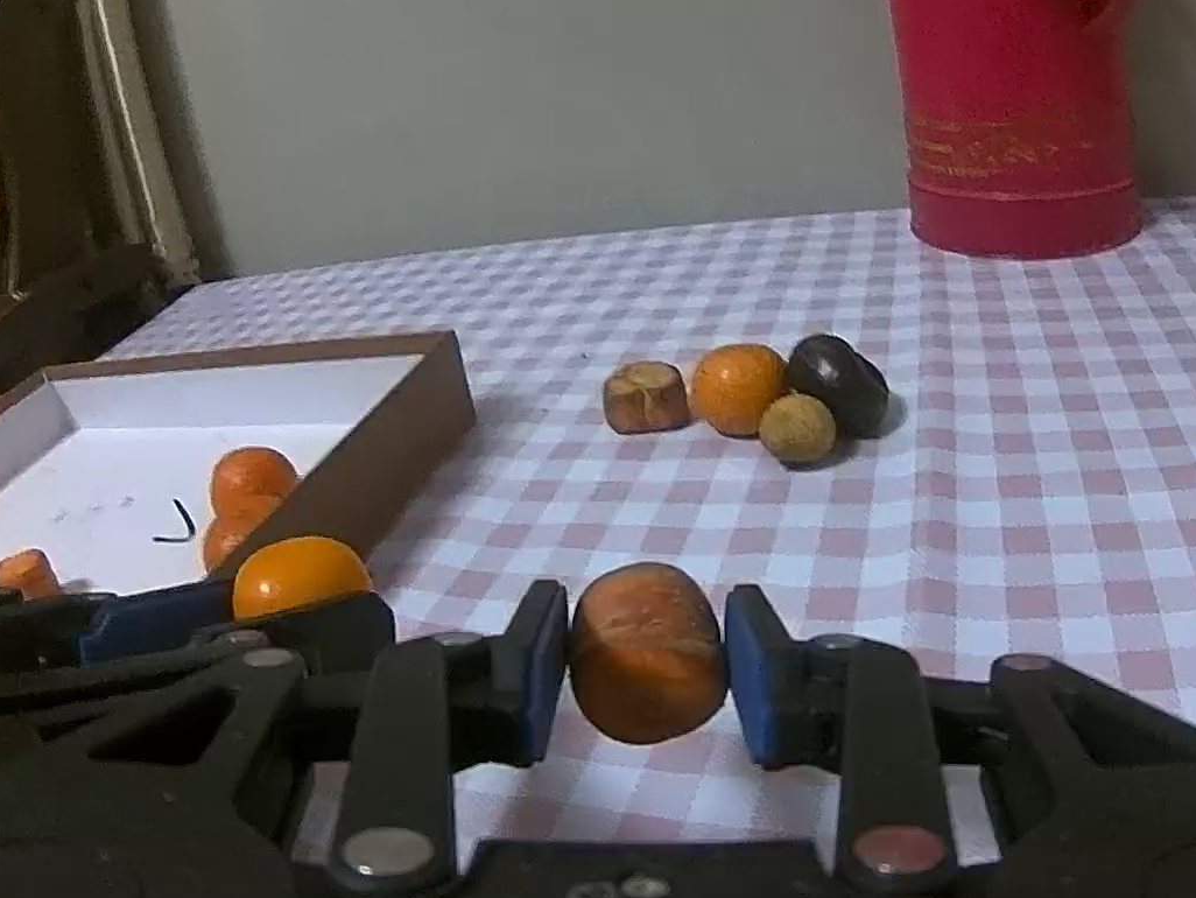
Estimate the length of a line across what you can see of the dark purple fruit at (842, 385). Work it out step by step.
Real size ≈ 4.2 cm
Edge pixels: (795, 347), (884, 419)
Size in pixels = √((884 − 795)² + (419 − 347)²) = 114 px
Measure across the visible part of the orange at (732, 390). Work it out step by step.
Real size ≈ 3.6 cm
Edge pixels: (710, 424), (762, 345)
Size in pixels = √((762 − 710)² + (424 − 345)²) = 95 px
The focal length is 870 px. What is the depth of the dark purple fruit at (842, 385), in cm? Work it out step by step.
Distance from the camera = focal length × real size ÷ size in pixels = 870 × 4.2 ÷ 114 = 32.1 cm
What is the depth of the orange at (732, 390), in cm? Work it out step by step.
Distance from the camera = focal length × real size ÷ size in pixels = 870 × 3.6 ÷ 95 = 33.0 cm
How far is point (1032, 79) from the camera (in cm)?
41.2
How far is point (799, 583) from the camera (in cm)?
25.1
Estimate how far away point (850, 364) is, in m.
0.309
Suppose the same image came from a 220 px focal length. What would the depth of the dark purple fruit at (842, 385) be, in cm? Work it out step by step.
Distance from the camera = focal length × real size ÷ size in pixels = 220 × 4.2 ÷ 114 = 8.1 cm
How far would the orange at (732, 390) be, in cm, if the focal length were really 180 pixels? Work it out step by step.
Distance from the camera = focal length × real size ÷ size in pixels = 180 × 3.6 ÷ 95 = 6.8 cm
